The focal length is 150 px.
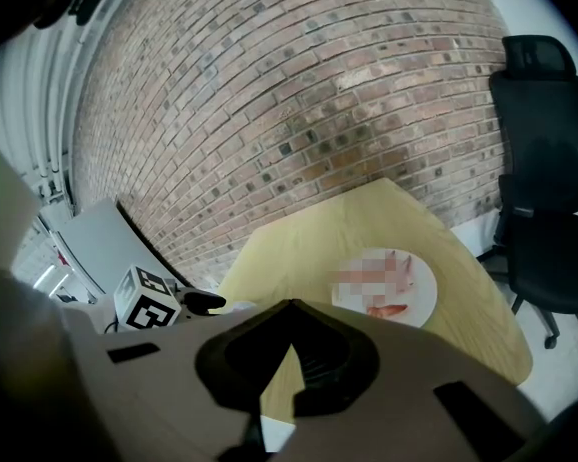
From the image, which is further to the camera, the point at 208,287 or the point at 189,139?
the point at 208,287

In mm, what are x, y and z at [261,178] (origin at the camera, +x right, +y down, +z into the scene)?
(-112, -213, 582)

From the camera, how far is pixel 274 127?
46.2 cm

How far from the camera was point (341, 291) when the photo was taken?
9.12 inches

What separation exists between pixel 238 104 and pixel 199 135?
0.215 metres

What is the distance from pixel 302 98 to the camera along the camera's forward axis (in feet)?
1.282

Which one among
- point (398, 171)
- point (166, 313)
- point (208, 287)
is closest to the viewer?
point (166, 313)

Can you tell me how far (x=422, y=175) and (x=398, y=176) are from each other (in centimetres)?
10.8

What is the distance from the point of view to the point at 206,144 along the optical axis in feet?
1.722

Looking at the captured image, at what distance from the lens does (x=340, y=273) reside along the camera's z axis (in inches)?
10.71

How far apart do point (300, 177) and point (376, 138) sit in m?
0.310

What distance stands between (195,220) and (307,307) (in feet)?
2.896

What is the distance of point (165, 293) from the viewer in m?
0.172

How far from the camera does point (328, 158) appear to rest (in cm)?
49.5

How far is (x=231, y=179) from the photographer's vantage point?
1.979 ft

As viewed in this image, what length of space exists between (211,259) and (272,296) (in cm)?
81.9

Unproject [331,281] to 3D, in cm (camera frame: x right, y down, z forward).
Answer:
(7.9, 9.5, 26.8)

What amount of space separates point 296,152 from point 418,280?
0.512 metres

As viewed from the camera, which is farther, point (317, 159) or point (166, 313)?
point (317, 159)

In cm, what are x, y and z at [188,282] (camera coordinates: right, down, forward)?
(-97.5, 50.7, 127.1)

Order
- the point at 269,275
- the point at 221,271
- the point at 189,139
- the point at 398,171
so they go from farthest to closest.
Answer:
the point at 221,271, the point at 189,139, the point at 398,171, the point at 269,275

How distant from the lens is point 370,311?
0.184 meters

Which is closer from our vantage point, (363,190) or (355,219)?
(355,219)
